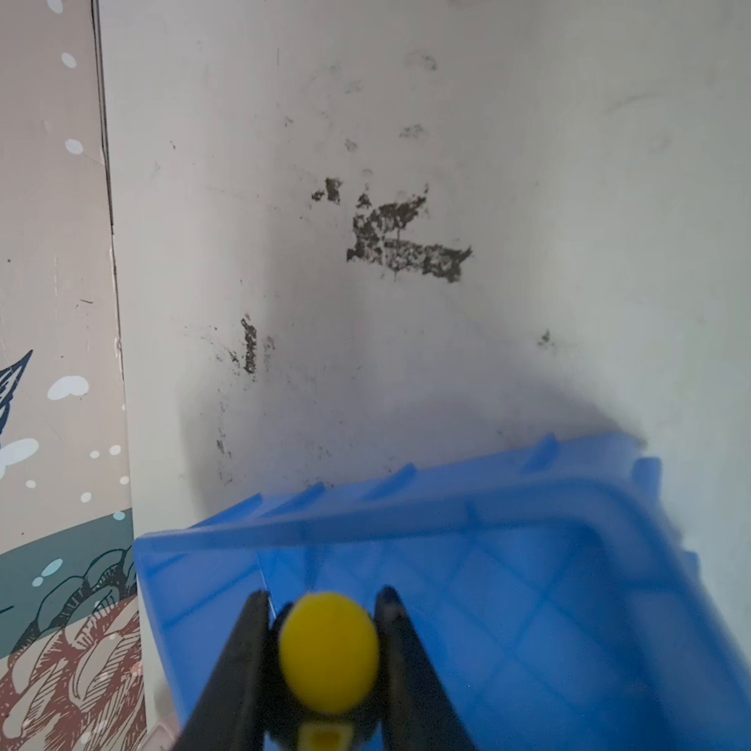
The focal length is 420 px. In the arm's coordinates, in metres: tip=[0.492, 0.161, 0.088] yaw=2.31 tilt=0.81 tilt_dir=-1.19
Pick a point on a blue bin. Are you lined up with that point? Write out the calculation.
Blue bin: pixel (539, 569)
Spot straight below the gripper: (459, 494)
Error right in the picture: about 0.027 m
Error up in the picture: about -0.011 m
Picture right, in the arm's axes = (cos(yaw), sin(yaw)) = (cos(2.31), sin(2.31)) = (-0.674, 0.739)
Picture up, in the arm's axes = (-sin(yaw), cos(yaw)) = (-0.739, -0.674)
Move = error right * picture right + error up * picture up = 0.027 * (-0.674, 0.739) + (-0.011) * (-0.739, -0.674) = (-0.010, 0.027) m
Goal = tip + move = (0.492, 0.161) + (-0.010, 0.027) = (0.482, 0.188) m
Distance to move = sqrt((-0.010)^2 + 0.027^2) = 0.029 m
Lined up (within 0.02 m)? 0.029 >= 0.02, so no
